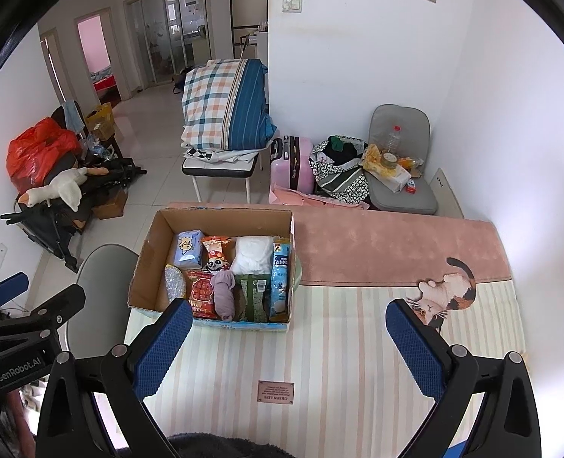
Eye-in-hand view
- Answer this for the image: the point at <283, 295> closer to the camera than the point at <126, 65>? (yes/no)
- Yes.
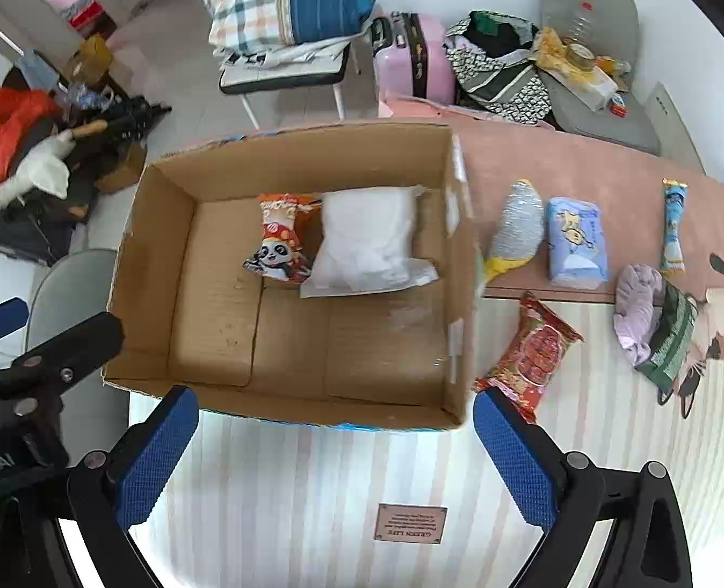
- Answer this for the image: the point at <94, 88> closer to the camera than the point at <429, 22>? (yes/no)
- No.
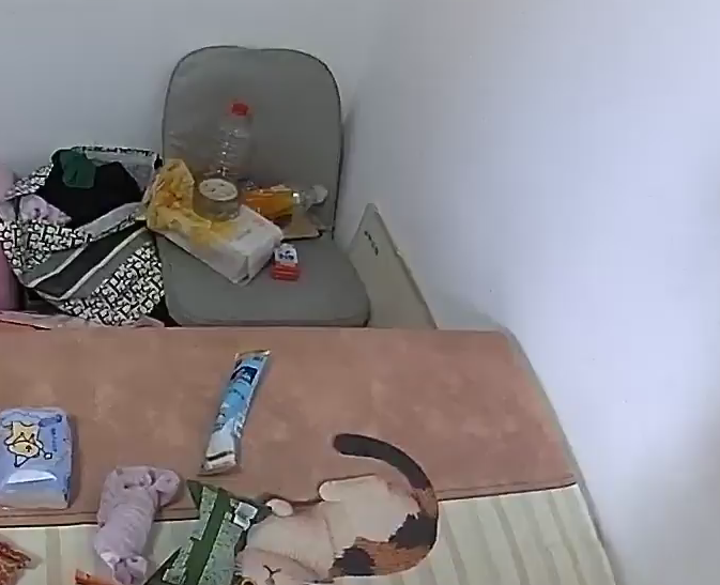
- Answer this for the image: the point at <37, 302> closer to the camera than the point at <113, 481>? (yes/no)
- No.
